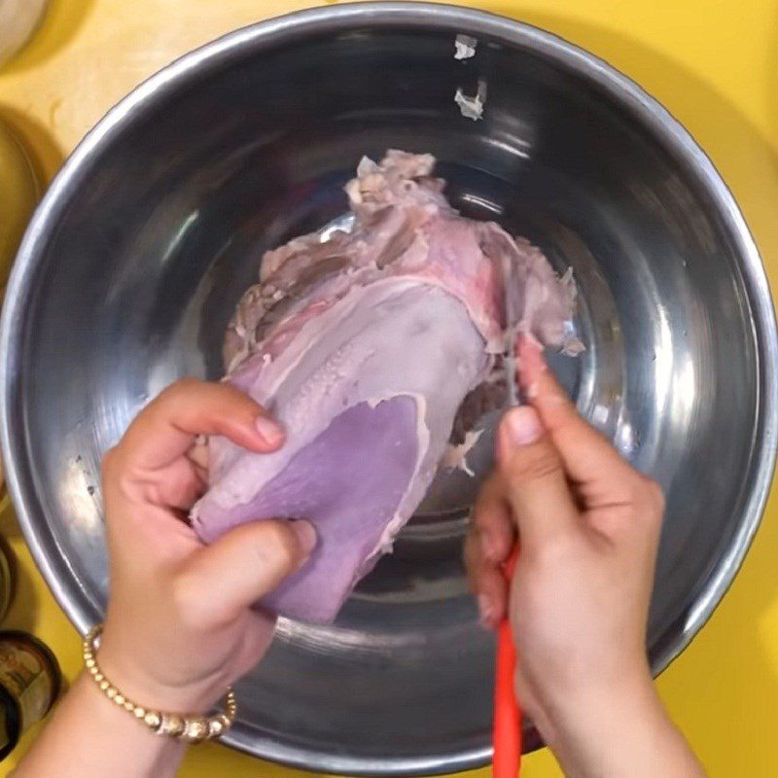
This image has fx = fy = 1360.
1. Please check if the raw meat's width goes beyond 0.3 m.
No.
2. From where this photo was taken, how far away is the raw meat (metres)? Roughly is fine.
0.61
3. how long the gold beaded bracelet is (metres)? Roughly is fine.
0.07
